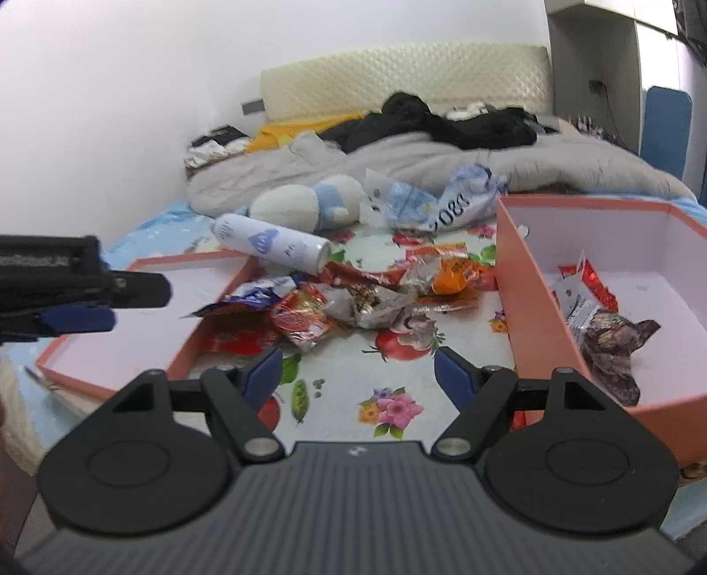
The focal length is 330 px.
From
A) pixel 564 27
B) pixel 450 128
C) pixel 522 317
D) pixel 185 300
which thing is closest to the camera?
pixel 522 317

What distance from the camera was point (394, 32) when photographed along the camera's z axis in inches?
63.50

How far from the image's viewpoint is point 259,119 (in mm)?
2021

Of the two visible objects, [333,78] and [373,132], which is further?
[333,78]

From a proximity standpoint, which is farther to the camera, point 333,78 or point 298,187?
point 333,78

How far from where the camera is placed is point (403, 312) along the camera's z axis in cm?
40.9

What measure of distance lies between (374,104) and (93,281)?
1.981 m

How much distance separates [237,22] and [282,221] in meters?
2.085

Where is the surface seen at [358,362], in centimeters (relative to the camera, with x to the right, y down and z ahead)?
(-0.1, 9.8, 34.4)

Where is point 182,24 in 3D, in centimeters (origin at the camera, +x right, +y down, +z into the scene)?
(-119.0, -166.1, 147.5)

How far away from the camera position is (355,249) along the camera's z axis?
57.3 centimetres

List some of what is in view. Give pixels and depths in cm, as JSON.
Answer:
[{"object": "dark packet", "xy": [614, 350], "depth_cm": 22.4}]

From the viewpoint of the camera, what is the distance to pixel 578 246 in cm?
39.3

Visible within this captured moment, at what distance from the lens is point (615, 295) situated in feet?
1.148

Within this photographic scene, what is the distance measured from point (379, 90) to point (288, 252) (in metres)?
1.670

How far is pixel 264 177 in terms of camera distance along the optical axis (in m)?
0.987

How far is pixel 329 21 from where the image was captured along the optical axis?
161.8cm

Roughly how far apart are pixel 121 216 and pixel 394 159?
138.5 cm
